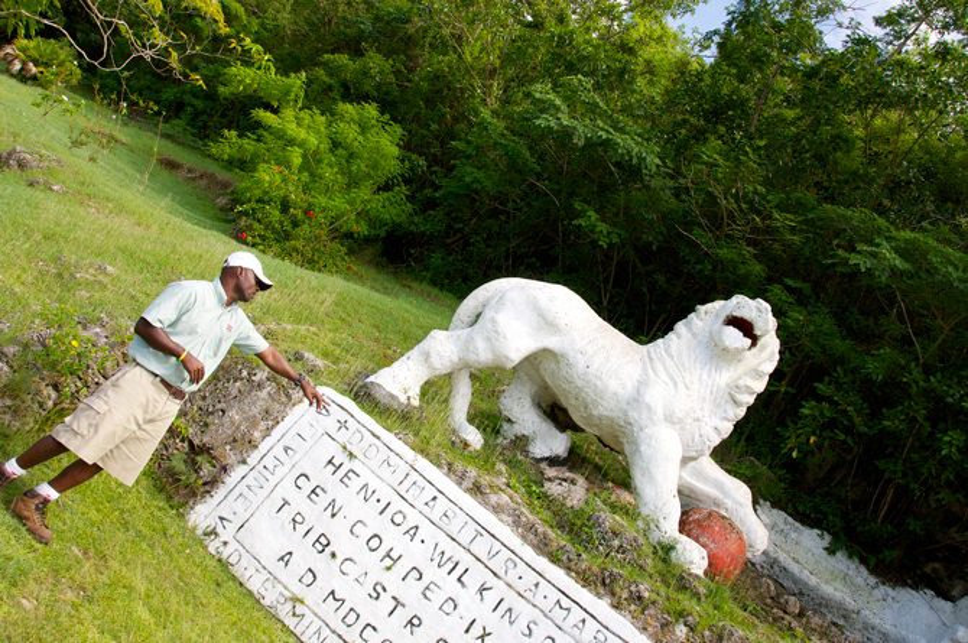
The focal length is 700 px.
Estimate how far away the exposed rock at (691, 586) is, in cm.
419.1
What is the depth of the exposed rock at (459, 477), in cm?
423.2
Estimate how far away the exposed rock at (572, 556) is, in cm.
393.6
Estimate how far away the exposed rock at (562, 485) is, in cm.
485.5
